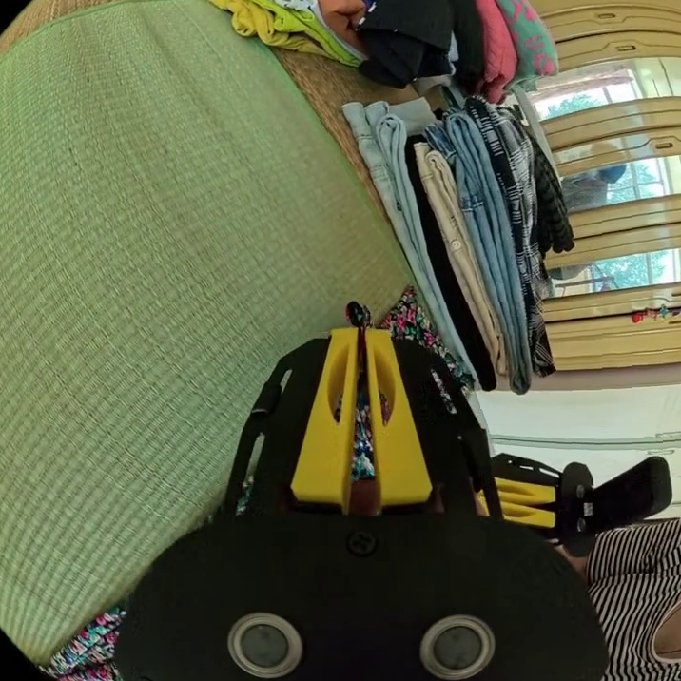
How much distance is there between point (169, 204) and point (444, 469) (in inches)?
9.00

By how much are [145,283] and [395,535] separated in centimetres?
19.2

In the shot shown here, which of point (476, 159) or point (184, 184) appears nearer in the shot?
point (184, 184)

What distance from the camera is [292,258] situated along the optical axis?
23.1 cm

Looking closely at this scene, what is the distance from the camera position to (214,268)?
0.185 m

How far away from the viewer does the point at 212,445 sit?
16.7 cm

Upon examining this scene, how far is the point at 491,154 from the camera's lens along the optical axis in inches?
9.23

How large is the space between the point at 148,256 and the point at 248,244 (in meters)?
0.080

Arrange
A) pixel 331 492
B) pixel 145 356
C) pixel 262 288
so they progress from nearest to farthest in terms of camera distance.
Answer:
pixel 331 492, pixel 145 356, pixel 262 288

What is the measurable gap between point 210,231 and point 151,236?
46 mm

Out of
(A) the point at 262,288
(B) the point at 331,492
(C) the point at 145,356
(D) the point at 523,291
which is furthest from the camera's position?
(D) the point at 523,291

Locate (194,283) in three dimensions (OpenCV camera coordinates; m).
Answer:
(-0.105, -0.040, 0.173)

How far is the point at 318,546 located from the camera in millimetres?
47

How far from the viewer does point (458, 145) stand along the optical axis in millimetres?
252

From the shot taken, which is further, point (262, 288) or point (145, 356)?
point (262, 288)

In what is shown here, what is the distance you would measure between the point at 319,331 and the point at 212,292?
0.099 m

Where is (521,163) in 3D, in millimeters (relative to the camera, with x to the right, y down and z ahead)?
(211, -214, 229)

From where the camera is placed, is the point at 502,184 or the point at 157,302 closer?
the point at 157,302

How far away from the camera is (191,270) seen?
0.567 ft

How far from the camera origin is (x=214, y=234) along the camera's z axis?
0.186m

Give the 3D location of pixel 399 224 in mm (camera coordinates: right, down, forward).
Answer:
(77, -153, 328)

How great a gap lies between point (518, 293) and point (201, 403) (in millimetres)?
366

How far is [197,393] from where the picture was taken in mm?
167
